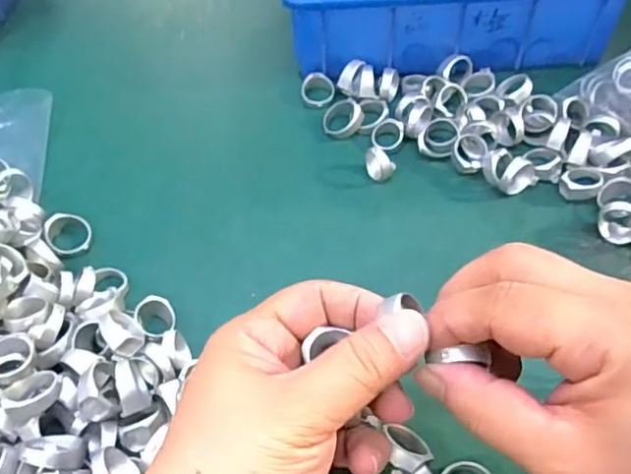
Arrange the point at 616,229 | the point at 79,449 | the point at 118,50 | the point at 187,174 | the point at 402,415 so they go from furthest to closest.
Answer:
the point at 118,50 > the point at 187,174 > the point at 616,229 > the point at 79,449 > the point at 402,415

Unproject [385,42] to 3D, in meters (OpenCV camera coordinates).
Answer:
(0.049, -0.134, 0.410)

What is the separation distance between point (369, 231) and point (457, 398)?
16.6 centimetres

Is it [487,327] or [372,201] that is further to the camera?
[372,201]

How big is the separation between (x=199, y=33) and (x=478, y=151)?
0.810ft

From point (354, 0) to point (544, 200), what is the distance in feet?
0.570

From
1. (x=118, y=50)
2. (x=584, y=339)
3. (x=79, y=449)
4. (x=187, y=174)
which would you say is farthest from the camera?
(x=118, y=50)

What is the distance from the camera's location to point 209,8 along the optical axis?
1.633ft

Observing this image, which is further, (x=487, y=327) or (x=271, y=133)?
(x=271, y=133)

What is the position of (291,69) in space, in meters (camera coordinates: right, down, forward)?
(-0.018, -0.125, 0.443)

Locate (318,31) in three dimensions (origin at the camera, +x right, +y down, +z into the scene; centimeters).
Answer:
(0.2, -13.8, 40.0)

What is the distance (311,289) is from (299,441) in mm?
61

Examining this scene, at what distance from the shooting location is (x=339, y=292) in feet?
0.745

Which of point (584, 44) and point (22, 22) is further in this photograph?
point (22, 22)

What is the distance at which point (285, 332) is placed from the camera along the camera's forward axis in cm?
22.0

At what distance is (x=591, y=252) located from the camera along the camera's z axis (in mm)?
339

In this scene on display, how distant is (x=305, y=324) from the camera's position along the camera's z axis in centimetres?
22.3

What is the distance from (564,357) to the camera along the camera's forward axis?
17.9 centimetres

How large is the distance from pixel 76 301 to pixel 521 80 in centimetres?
31.4

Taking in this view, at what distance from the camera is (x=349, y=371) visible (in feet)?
0.626

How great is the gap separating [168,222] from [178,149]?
0.061 metres

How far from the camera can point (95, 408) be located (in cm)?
26.4

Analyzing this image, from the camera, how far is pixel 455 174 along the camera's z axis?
377mm
